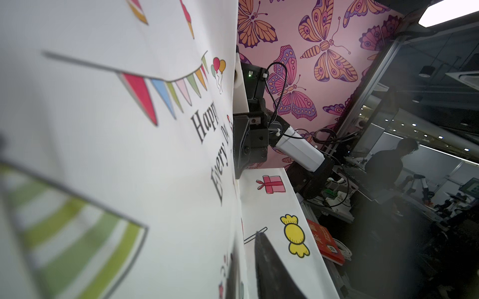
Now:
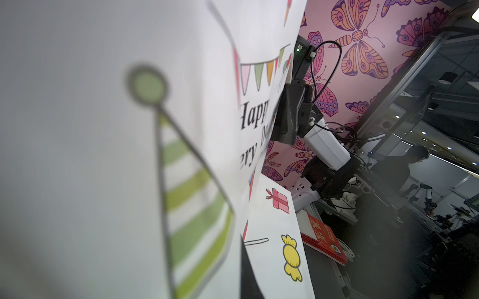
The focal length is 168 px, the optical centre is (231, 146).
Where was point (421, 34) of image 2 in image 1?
[381, 39]
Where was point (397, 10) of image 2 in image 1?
[356, 20]
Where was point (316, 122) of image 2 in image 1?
[283, 132]
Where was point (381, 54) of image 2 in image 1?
[348, 60]
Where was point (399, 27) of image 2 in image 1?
[361, 35]
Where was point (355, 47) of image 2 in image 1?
[324, 56]
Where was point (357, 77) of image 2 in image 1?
[329, 82]
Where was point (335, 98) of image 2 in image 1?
[312, 103]
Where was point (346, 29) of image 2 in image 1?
[313, 40]
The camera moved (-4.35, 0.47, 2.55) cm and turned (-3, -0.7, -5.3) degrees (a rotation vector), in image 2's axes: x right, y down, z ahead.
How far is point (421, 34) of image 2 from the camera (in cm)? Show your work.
In image 1: (381, 39)
Lens distortion: small, but non-square pixels can throw off triangulation
Depth by eye ≈ 53.6 cm
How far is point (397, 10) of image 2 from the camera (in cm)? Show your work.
In image 1: (356, 20)
Lens distortion: small, but non-square pixels can throw off triangulation
Depth by eye ≈ 52.7 cm
